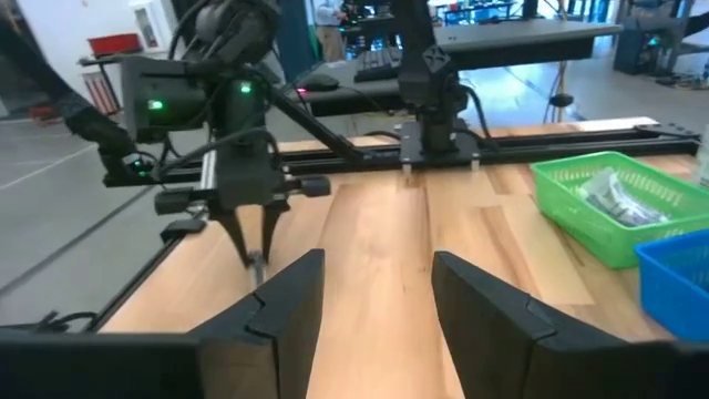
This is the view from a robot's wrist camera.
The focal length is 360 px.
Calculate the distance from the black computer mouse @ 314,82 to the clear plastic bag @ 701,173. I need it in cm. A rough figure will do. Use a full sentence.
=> The real-world distance between the black computer mouse @ 314,82 and the clear plastic bag @ 701,173 is approximately 78 cm.
